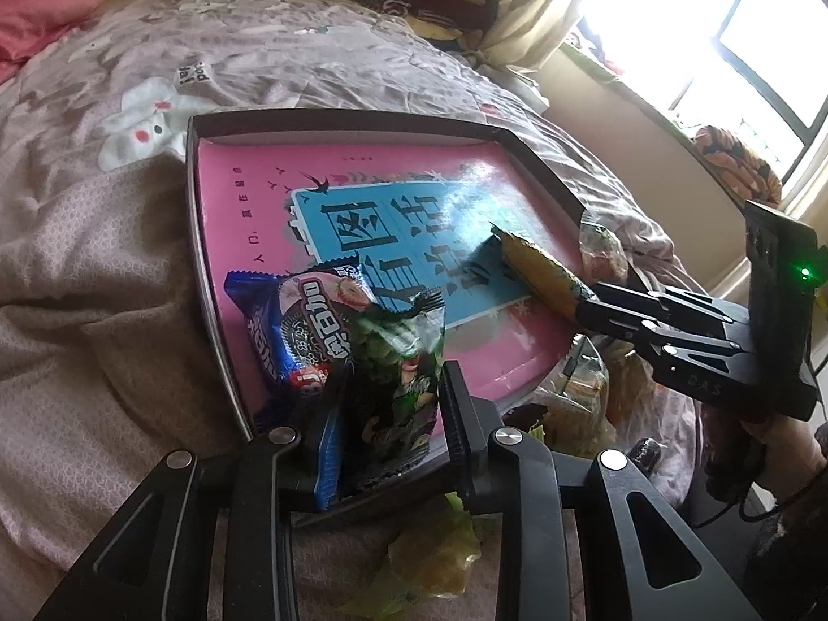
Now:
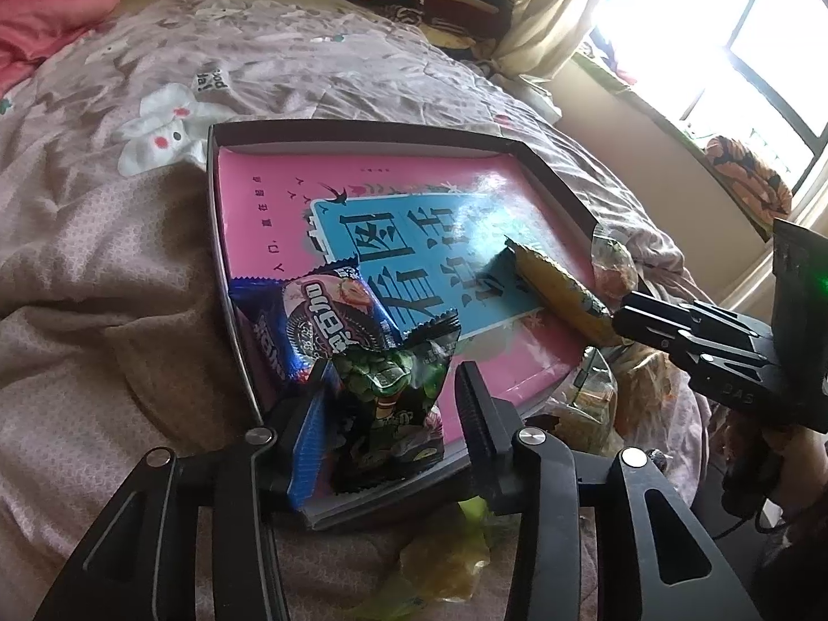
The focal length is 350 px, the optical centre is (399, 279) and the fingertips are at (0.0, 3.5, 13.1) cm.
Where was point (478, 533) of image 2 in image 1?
[468, 525]
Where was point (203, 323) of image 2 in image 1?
[181, 316]
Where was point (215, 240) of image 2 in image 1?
[194, 232]
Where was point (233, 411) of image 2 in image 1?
[212, 405]
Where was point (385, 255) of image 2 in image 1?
[368, 244]
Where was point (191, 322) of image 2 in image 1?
[170, 315]
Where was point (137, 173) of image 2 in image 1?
[117, 167]
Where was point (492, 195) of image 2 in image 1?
[478, 182]
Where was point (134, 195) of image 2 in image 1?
[114, 189]
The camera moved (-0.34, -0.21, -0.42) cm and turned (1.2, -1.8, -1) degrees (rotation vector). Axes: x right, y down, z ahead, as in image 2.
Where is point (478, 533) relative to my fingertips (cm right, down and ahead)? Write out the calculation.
Same point in image 1: (468, 525)
Lens distortion: too large to triangulate
Estimated depth ≈ 9.2 cm
Right of the camera ≈ 2.6 cm
Down from the camera ≈ 8.4 cm
From the fingertips = (right, down, depth) - fingertips = (2.6, 8.4, 9.2) - (0.0, 3.5, 13.1) = (2.6, 4.9, -3.9) cm
Would the fingertips close on that exact spot? no
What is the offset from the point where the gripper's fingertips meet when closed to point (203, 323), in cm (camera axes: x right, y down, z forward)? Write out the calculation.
Same point in image 1: (181, 316)
Lens distortion: too large to triangulate
Estimated depth ≈ 12.5 cm
Right of the camera ≈ -7.9 cm
Down from the camera ≈ 1.8 cm
From the fingertips = (right, down, depth) - fingertips = (-7.9, 1.8, 12.5) - (0.0, 3.5, 13.1) = (-7.9, -1.7, -0.6) cm
Would the fingertips close on that exact spot? no
